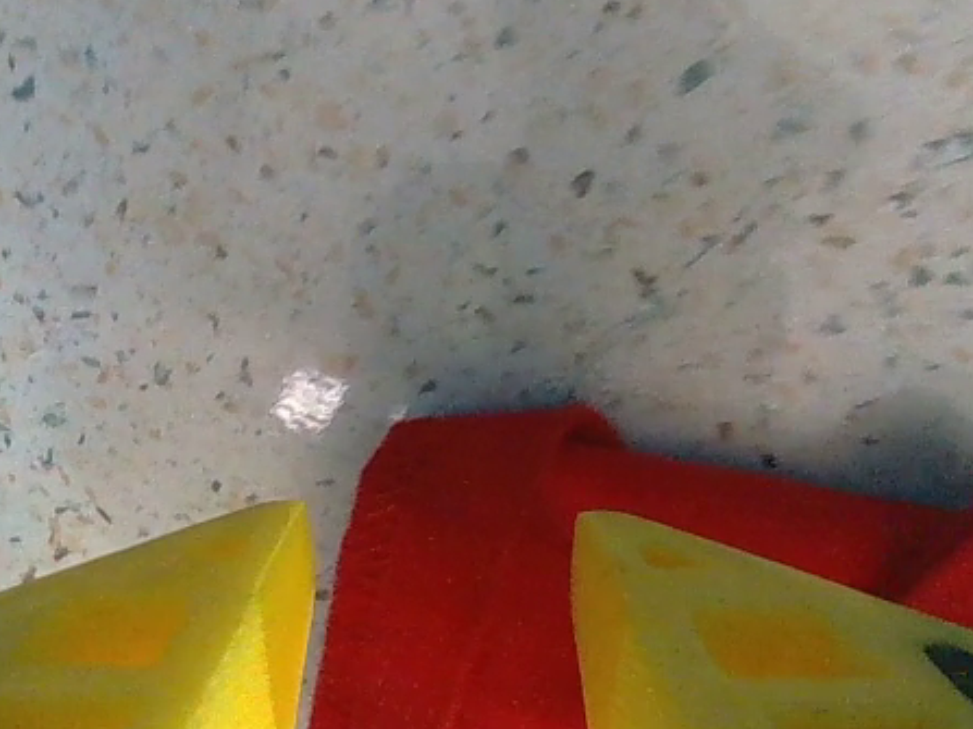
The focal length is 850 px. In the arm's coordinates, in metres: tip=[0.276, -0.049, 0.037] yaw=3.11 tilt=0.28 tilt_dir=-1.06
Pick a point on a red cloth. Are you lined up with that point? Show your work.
Red cloth: pixel (462, 484)
Going straight down, the gripper lands at: (457, 491)
Error right in the picture ~ 0.001 m
Error up in the picture ~ 0.000 m
Picture right, in the arm's axes = (cos(yaw), sin(yaw)) = (cos(3.11), sin(3.11)) = (-1.000, 0.032)
Picture up, in the arm's axes = (-sin(yaw), cos(yaw)) = (-0.032, -1.000)
Move = error right * picture right + error up * picture up = 0.001 * (-1.000, 0.032) + 0.000 * (-0.032, -1.000) = (-0.001, 0.000) m
Goal = tip + move = (0.276, -0.049) + (-0.001, 0.000) = (0.275, -0.049) m
Distance to move = sqrt((-0.001)**2 + 0.000**2) = 0.001 m
Lined up (within 0.02 m)? 0.001 < 0.02, so yes
